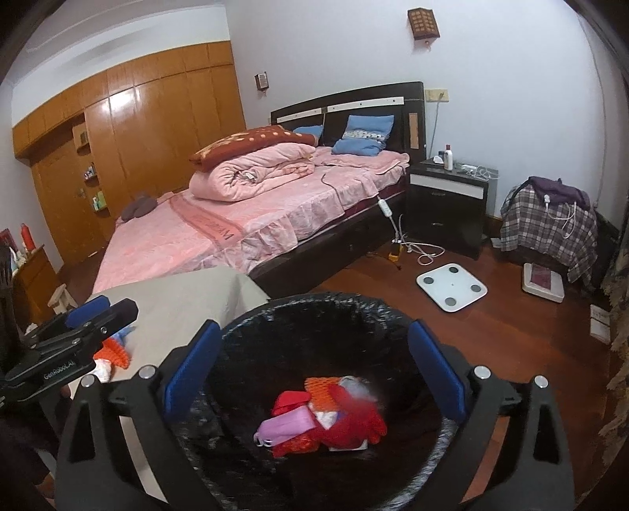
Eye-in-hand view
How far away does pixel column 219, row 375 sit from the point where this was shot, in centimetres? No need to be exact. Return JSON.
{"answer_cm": 29}
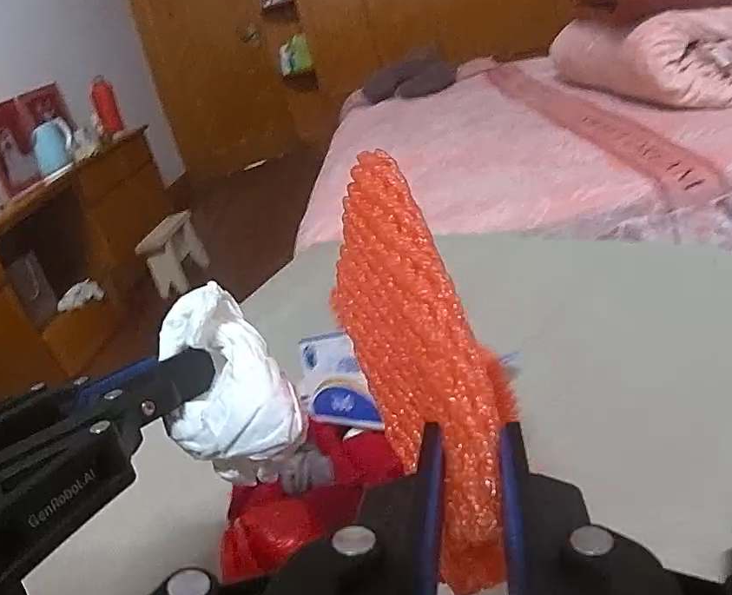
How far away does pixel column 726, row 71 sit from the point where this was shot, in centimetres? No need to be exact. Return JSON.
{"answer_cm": 89}
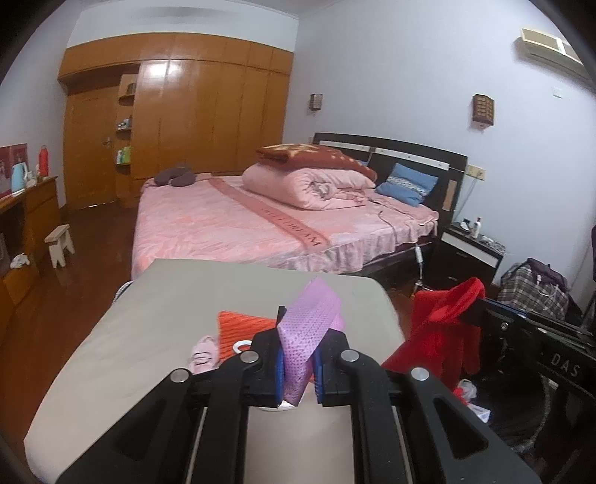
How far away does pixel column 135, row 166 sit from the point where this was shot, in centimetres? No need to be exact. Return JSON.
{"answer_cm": 226}
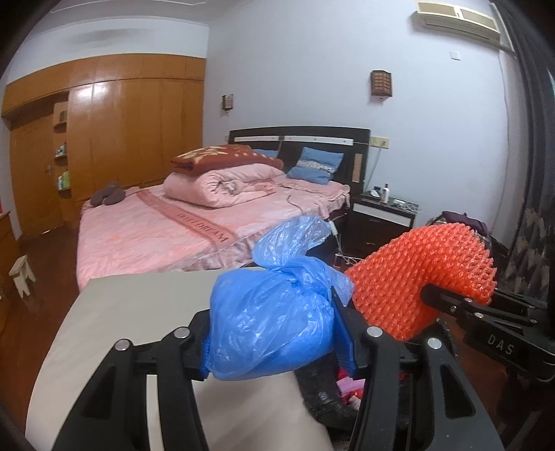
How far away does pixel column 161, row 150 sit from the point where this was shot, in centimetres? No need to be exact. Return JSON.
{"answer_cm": 277}
